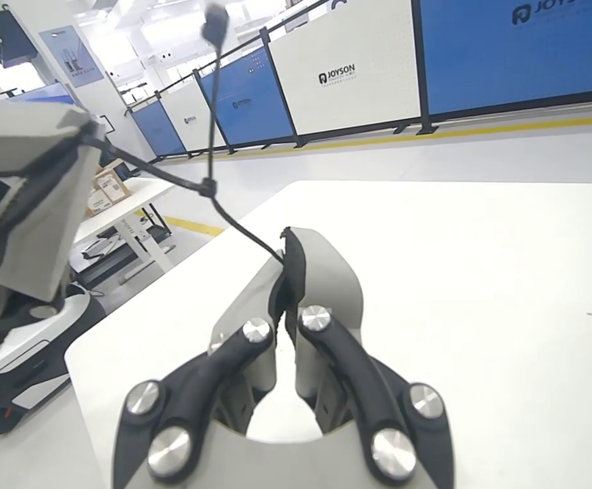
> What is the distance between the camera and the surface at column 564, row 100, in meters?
It's roughly 1.830 meters from the lens.
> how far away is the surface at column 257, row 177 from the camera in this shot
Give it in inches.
Looks like 113.4 inches.
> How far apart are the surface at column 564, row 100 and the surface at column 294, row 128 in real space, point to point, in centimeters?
About 217.2 centimeters, straight-line.
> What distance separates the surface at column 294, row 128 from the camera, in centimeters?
The surface at column 294, row 128 sits about 319.5 centimeters away.
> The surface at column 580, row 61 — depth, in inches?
66.3 inches, roughly.
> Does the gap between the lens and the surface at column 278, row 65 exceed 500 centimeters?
nope
